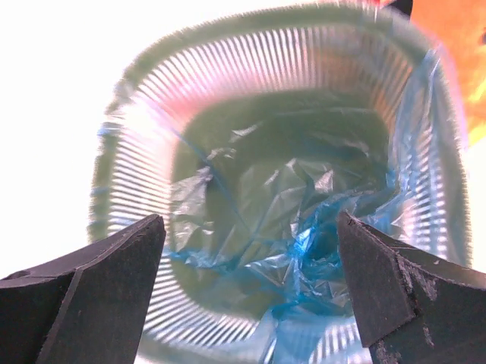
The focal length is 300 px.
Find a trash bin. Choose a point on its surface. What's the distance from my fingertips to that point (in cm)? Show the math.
Where the fingertips would meet: pixel (248, 220), depth ≈ 14.9 cm
Trash bin: pixel (257, 124), depth ≈ 32.0 cm
Ahead = object depth - fingertip depth = 32.0 - 14.9 = 17.1 cm
Right of the fingertips ≈ 1.0 cm
Down from the fingertips ≈ -8.1 cm
Straight-line distance = √(ahead² + right² + down²) = √(17.1² + 1.0² + (-8.1)²) = 18.9 cm
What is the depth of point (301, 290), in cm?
29.5
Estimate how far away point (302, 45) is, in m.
0.24
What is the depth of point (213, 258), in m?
0.33
